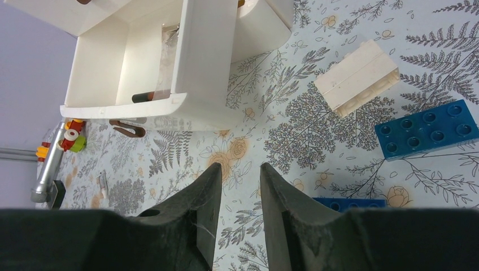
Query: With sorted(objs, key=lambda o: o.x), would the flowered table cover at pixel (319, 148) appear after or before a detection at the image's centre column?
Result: after
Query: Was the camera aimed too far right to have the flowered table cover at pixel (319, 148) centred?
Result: no
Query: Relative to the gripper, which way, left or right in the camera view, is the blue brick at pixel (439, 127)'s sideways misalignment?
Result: right
